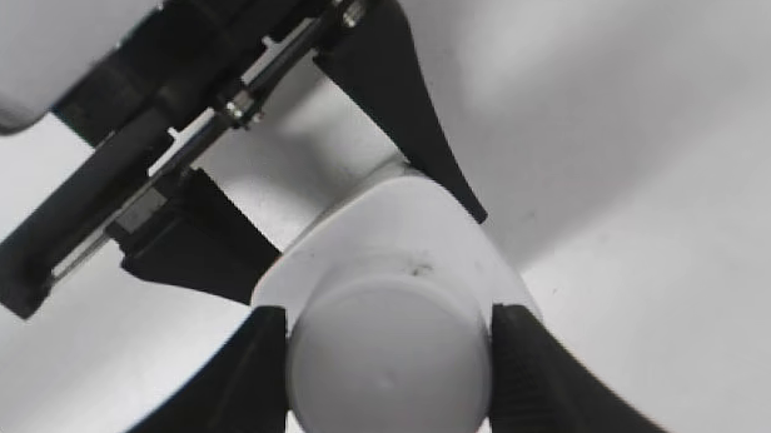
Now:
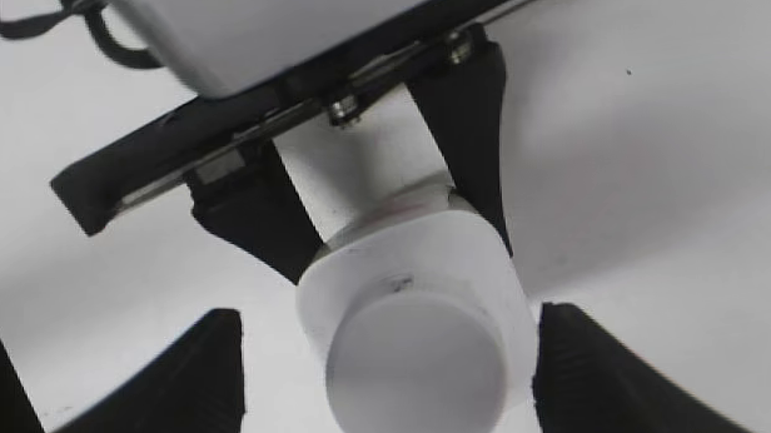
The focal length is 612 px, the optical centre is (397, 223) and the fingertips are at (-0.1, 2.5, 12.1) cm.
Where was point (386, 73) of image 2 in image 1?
[281, 58]
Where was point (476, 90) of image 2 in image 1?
[380, 50]
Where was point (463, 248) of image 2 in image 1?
[411, 220]
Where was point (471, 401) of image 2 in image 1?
[447, 394]
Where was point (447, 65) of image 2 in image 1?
[344, 31]
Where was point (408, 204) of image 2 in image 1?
[357, 188]
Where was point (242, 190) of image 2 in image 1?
[164, 227]
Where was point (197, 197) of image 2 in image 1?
[126, 248]
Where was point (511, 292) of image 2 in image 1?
[481, 253]
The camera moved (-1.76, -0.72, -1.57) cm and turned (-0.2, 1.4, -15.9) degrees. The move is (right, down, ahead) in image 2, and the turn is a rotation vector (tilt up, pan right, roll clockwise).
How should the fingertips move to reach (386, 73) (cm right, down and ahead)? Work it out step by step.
Same point in image 1: (281, 58)
Lens distortion: small
Without the rotation = (281, 58) rotated by (0.2, -1.4, 15.9) degrees = (316, 27)
Shift in x = 316 − 386 = -70 px
Pixels from centre = 316 − 397 = -81 px
Depth = (focal length × move right − pixels from centre × move ahead) ÷ shift = (612 × (-1.76) − (-81) × (-1.57)) ÷ (-70) = (-1077.12 − 127.17) ÷ (-70) = -1204.29 ÷ (-70) = 17.2 cm
Right of the camera = (x − centre x) × depth ÷ focal length = (386 − 397) × 17.2 ÷ 612 = -0.3 cm
Down from the camera = (y − centre y) × depth ÷ focal length = (73 − 223) × 17.2 ÷ 612 = -4.2 cm
From the fingertips = (right, down, depth) − fingertips = (-0.3, -4.2, 17.2) − (-0.1, 2.5, 12.1) = (-0.2, -6.7, 5.1) cm
Is that point where the fingertips would close? no
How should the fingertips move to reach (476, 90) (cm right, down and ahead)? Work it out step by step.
Same point in image 1: (380, 50)
Lens distortion: small
Without the rotation = (380, 50) rotated by (0.2, -1.4, 15.9) degrees = (414, 48)
Shift in x = 414 − 476 = -62 px
Pixels from centre = 414 − 397 = 17 px
Depth = (focal length × move right − pixels from centre × move ahead) ÷ shift = (612 × (-1.76) − 17 × (-1.57)) ÷ (-62) = (-1077.12 − (-26.69)) ÷ (-62) = -1050.43 ÷ (-62) = 16.9 cm
Right of the camera = (x − centre x) × depth ÷ focal length = (476 − 397) × 16.9 ÷ 612 = 2.2 cm
Down from the camera = (y − centre y) × depth ÷ focal length = (90 − 223) × 16.9 ÷ 612 = -3.7 cm
From the fingertips = (right, down, depth) − fingertips = (2.2, -3.7, 16.9) − (-0.1, 2.5, 12.1) = (2.3, -6.2, 4.8) cm
Is that point where the fingertips would close? no
